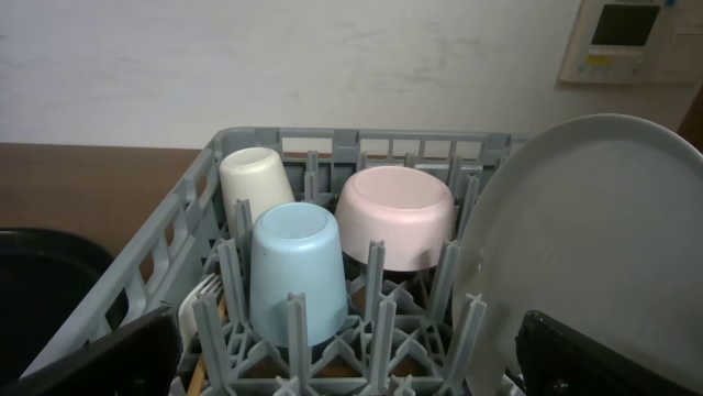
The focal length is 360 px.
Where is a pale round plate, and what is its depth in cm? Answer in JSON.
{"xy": [582, 242], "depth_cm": 20.3}
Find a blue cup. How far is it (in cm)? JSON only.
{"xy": [297, 249], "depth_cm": 22.0}
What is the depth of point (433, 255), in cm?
30.0
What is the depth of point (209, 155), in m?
0.359
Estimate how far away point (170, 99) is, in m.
0.584
